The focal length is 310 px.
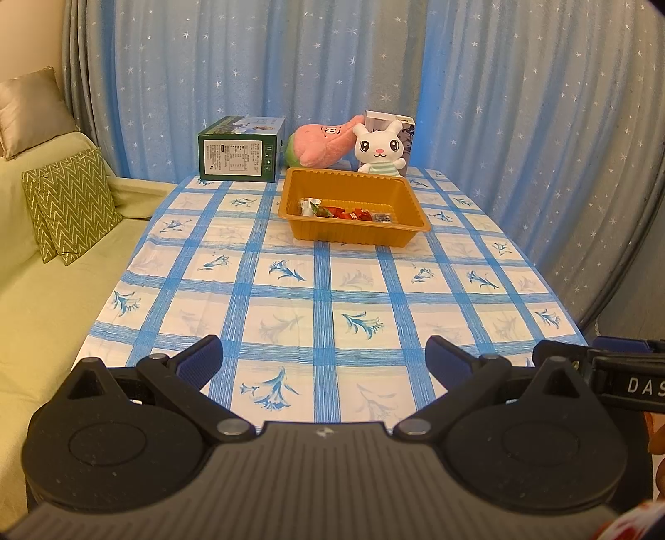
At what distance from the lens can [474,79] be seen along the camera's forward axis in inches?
31.66

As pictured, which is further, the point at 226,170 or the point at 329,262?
the point at 226,170

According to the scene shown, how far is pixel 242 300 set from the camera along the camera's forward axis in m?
0.440

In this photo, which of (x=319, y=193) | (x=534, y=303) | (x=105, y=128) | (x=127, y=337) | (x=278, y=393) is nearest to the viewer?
(x=278, y=393)

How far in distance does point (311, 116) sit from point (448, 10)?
63.6 centimetres

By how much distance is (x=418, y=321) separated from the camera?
1.433 feet

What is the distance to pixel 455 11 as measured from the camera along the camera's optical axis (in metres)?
0.699

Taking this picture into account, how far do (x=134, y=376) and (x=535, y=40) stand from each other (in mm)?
1207

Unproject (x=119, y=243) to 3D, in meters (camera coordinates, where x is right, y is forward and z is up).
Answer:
(-0.831, 1.058, 0.080)

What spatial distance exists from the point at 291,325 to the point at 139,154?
1.308 m

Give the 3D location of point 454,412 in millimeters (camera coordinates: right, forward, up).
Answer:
(31, 63, -36)

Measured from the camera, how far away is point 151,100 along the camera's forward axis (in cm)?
106.9

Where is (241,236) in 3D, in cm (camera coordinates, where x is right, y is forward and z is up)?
(-15.5, 56.9, 4.9)

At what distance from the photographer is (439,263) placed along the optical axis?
0.561 meters

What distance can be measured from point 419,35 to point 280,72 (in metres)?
0.500

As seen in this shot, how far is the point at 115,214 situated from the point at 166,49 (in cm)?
75.1

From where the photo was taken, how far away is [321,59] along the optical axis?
882 millimetres

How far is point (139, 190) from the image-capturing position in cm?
115.6

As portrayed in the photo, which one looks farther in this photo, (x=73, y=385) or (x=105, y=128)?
(x=105, y=128)

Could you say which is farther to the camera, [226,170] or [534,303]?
[226,170]

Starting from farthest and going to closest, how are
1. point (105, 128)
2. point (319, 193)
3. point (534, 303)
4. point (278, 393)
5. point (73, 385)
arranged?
point (105, 128)
point (319, 193)
point (534, 303)
point (278, 393)
point (73, 385)

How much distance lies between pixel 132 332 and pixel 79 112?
1.430 m

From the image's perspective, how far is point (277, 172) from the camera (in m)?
0.776
